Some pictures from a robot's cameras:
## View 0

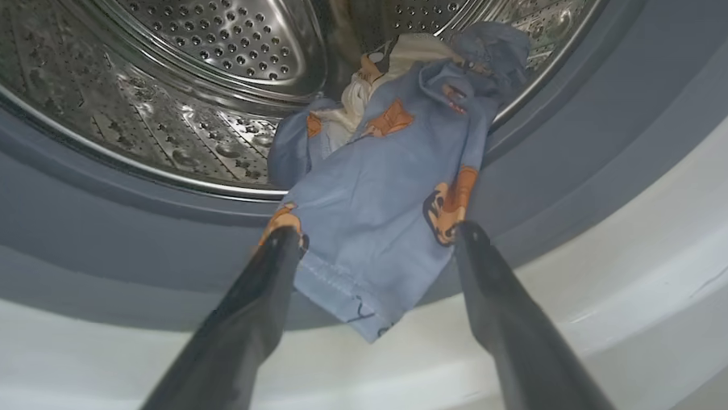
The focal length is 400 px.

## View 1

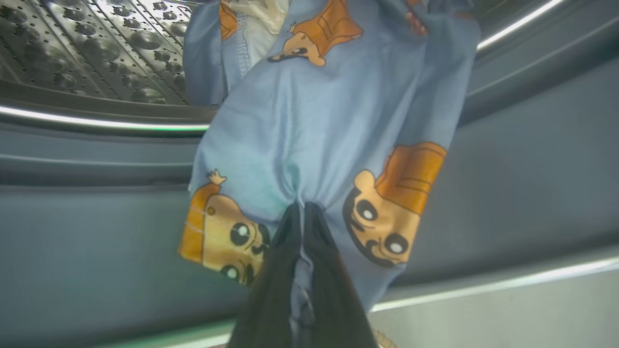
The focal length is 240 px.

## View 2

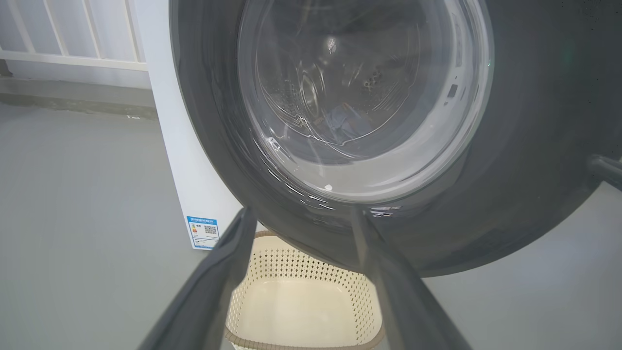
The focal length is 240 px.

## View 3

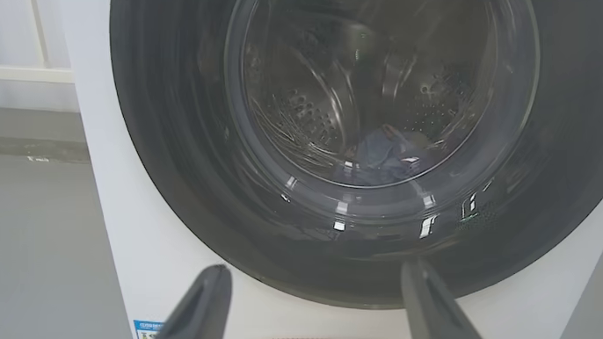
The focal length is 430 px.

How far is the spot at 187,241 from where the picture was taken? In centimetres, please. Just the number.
49.9

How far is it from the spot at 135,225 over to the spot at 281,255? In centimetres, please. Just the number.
17.2

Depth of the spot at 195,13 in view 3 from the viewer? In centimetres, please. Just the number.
39.1

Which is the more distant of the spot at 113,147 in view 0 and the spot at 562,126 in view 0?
spot at 113,147 in view 0

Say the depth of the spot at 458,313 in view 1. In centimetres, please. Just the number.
34.5

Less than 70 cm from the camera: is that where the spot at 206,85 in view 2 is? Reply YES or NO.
YES.

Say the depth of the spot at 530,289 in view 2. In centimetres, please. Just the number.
59.2

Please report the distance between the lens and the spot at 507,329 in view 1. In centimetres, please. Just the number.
34.1

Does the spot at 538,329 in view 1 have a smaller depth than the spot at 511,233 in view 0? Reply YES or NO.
NO.

